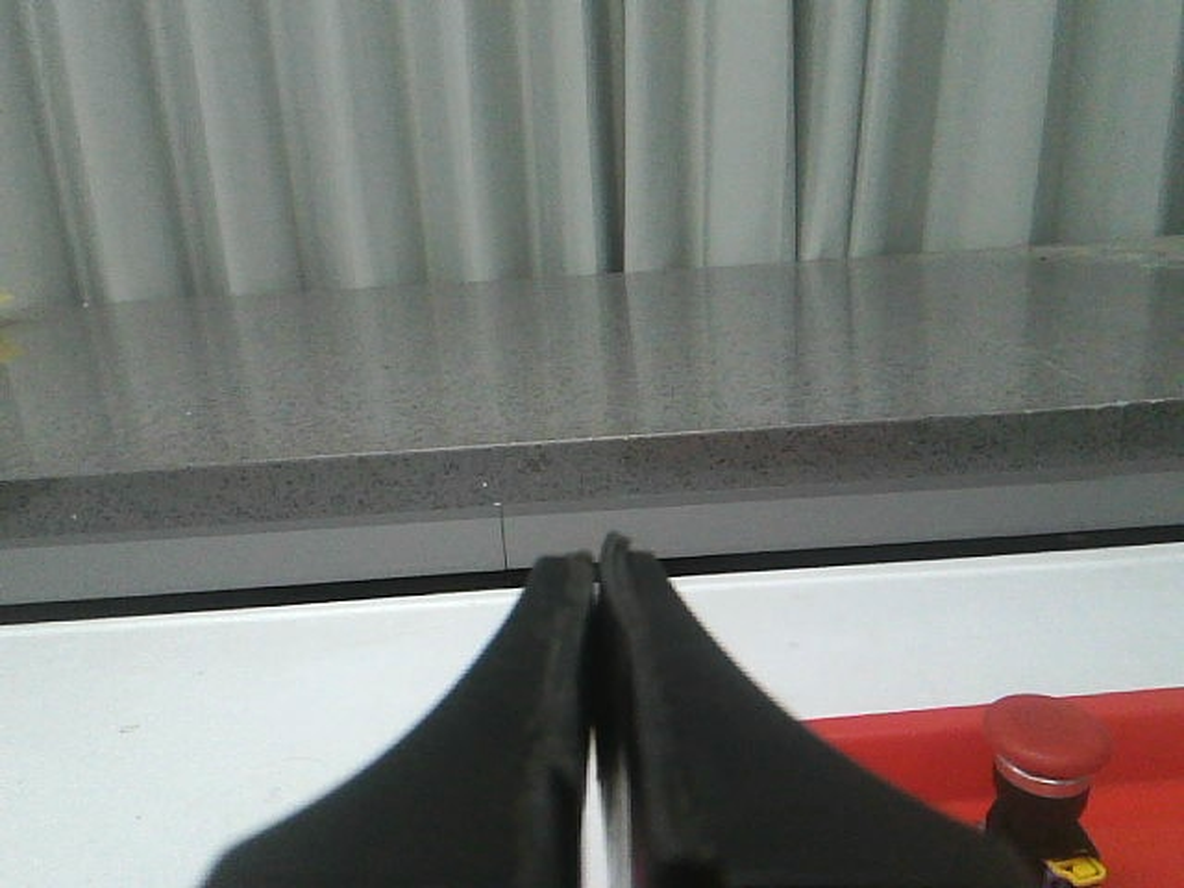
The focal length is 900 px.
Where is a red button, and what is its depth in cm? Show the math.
Location: (1042, 735)
Edges: (993, 750), (1109, 733)
Span in pixels = √((1109 - 993)² + (750 - 733)²) = 117 px
Physical span ≈ 3.7 cm
Distance from the camera = focal length · physical span / span in pixels = 900 · 3.7 / 117 = 28.5 cm
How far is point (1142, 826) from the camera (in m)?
0.354
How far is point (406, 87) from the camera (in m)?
1.000
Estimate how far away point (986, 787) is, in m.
0.371
